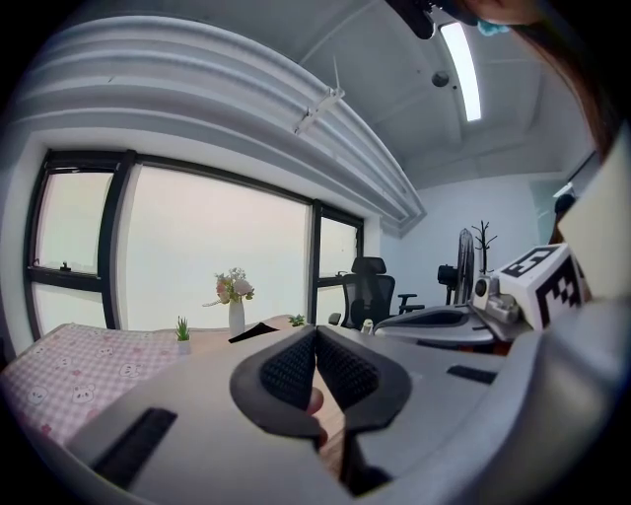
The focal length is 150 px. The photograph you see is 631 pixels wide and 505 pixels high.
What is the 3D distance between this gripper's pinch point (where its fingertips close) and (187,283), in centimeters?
122.1

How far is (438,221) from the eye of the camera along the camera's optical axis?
214.0 centimetres

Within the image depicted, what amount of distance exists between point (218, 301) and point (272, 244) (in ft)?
2.736

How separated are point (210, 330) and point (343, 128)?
1.539 m

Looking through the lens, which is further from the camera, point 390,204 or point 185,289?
point 390,204

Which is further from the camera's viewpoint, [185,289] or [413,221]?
[413,221]

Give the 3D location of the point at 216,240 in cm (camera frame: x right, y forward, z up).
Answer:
(-76.5, 101.9, 9.7)

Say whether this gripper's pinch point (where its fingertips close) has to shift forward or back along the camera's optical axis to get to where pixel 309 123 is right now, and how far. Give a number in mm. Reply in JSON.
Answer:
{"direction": "forward", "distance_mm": 674}

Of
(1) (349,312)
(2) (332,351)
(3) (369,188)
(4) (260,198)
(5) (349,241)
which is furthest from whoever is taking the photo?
(5) (349,241)

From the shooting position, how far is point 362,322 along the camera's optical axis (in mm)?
1348

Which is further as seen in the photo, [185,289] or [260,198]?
[260,198]

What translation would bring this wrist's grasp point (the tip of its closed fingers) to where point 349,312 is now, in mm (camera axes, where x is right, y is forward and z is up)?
(326, 1292, -539)

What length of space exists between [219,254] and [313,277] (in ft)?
2.955

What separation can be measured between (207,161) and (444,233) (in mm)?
3222

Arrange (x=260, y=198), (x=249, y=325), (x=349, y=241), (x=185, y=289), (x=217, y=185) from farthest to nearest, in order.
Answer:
(x=349, y=241), (x=260, y=198), (x=217, y=185), (x=185, y=289), (x=249, y=325)

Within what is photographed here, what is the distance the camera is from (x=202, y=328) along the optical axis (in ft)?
2.046

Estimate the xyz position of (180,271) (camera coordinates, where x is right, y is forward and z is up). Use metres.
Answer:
(-0.964, 0.845, -0.136)

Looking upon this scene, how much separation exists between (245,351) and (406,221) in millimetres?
3129

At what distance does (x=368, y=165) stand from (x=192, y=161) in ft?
4.778

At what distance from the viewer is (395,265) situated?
2.459 metres

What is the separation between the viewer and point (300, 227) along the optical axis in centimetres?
153.8

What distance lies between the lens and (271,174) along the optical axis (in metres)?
1.077

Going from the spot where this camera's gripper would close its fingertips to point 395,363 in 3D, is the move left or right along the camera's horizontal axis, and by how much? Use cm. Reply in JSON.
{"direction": "right", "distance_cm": 2.6}

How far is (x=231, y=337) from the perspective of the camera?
586mm

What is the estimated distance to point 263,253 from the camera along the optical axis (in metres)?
1.273

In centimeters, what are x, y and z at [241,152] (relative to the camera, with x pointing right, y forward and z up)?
(-49.0, 80.6, 65.8)

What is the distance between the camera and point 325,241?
5.718 feet
